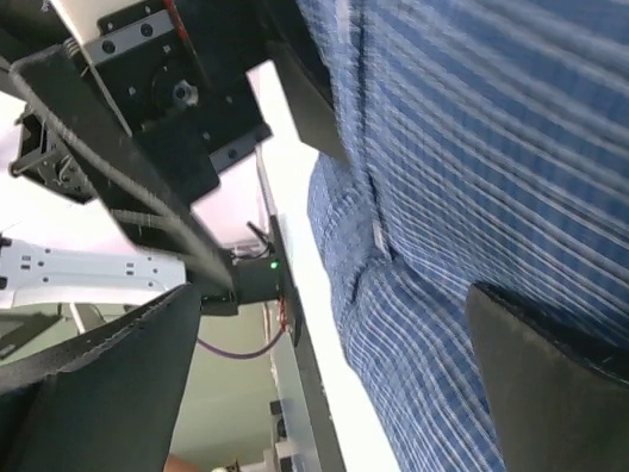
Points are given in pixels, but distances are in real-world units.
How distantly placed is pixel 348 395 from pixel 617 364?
0.344 m

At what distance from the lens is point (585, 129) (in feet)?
0.275

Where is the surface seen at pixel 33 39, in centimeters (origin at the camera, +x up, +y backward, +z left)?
(10.8, -26.0, 15.4)

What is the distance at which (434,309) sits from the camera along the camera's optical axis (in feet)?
0.561

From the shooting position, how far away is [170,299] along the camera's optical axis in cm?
12.7

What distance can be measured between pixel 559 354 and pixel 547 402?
0.49 inches

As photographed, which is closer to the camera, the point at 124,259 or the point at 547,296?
the point at 547,296

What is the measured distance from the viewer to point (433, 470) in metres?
0.165

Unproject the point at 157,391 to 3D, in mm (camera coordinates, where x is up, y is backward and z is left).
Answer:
(-38, -116, 38)

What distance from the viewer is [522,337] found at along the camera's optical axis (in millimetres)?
106

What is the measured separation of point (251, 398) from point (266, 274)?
4.493 feet

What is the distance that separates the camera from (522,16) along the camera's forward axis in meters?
0.089

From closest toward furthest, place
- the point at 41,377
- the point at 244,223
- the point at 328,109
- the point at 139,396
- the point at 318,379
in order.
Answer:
1. the point at 41,377
2. the point at 139,396
3. the point at 328,109
4. the point at 318,379
5. the point at 244,223

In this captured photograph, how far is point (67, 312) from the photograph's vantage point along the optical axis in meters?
1.089

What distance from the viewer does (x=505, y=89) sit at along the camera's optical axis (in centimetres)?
9.7

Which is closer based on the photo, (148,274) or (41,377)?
(41,377)

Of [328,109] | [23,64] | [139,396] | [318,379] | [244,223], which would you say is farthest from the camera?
[244,223]

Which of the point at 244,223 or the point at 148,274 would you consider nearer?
the point at 148,274

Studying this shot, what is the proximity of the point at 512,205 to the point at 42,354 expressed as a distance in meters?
0.104

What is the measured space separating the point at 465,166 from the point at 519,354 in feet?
0.157

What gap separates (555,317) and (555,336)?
0.75 inches

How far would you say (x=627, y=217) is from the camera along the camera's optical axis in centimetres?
8.2

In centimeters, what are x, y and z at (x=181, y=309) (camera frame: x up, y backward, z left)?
(-2.0, -13.3, 3.7)
